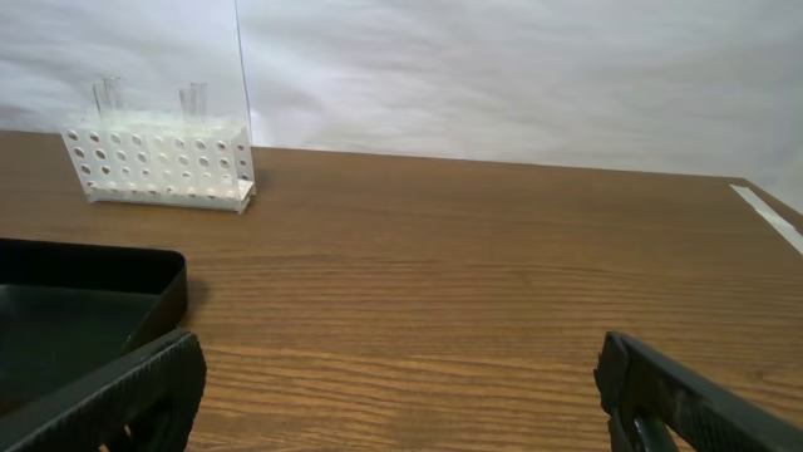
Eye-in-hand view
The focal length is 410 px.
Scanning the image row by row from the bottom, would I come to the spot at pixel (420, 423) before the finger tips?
yes
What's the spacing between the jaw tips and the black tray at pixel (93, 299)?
34.7 cm
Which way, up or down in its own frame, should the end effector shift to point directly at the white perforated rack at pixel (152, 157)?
down
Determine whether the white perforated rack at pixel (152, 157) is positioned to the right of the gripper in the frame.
no
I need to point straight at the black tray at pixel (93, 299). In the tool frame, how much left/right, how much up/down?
left 25.6 cm, down 13.6 cm
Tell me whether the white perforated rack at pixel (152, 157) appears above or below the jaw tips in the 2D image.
above
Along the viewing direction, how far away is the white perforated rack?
44.3 cm
